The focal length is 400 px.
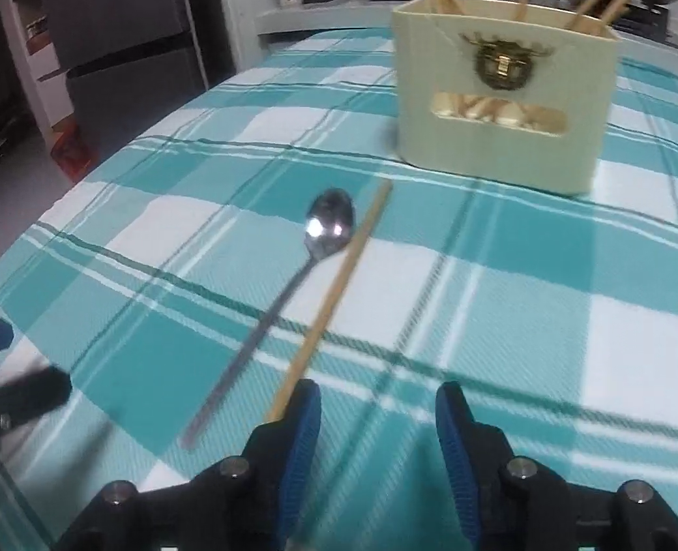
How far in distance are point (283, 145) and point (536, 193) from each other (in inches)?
8.96

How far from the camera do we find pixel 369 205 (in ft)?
0.90

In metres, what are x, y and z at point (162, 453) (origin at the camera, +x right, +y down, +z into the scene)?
(-0.085, 0.083, 0.163)

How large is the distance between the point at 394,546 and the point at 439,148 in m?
0.26

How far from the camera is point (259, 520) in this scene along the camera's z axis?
0.07 m

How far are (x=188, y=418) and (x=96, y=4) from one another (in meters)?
1.32

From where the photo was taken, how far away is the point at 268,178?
31.8 cm

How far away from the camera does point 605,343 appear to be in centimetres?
17.0

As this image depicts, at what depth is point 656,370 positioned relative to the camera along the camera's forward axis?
152 millimetres

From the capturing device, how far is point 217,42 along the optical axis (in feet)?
2.58

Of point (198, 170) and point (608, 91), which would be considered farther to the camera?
point (198, 170)

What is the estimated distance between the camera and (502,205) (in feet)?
0.84

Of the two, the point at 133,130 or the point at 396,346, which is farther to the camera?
the point at 133,130

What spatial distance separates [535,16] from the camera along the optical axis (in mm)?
266

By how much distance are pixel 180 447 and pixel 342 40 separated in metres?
0.72

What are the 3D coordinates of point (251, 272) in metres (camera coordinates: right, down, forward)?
(-0.054, -0.002, 0.243)

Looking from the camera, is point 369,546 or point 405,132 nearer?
point 369,546

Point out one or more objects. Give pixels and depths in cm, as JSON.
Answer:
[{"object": "cream utensil holder", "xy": [504, 93], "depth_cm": 22.6}]
